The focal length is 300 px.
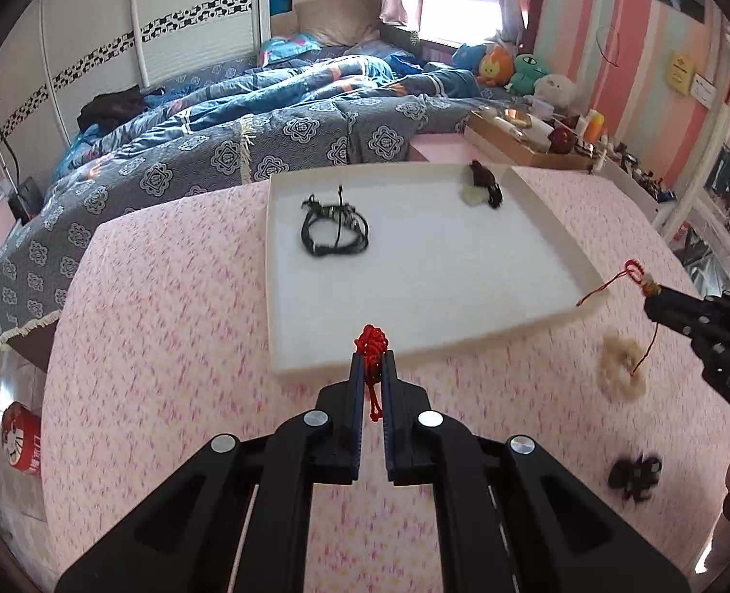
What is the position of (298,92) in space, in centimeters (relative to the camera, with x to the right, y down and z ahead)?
(-27.2, -81.2, 96.4)

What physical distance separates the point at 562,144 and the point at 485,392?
2.078 ft

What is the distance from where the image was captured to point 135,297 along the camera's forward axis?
24.9cm

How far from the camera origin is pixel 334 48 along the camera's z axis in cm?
157.8

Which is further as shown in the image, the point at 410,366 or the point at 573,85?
the point at 573,85

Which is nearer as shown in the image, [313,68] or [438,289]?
[438,289]

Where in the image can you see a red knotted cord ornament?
(371,344)

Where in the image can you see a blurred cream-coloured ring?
[620,369]

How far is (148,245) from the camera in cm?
29.2

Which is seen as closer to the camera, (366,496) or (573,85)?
(366,496)

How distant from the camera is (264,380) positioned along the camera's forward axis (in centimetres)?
21.2

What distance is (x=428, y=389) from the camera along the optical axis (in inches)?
8.45

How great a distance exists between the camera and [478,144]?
0.641 metres

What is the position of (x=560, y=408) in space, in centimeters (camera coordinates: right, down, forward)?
(16.6, 9.8, 20.2)

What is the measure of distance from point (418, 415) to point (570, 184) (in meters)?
0.550

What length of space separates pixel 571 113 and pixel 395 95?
25.28 inches

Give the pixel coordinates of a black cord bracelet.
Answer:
(334,230)

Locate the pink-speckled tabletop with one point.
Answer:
(179, 343)

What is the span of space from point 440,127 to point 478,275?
568mm

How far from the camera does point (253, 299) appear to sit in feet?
0.837

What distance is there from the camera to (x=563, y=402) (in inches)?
8.08
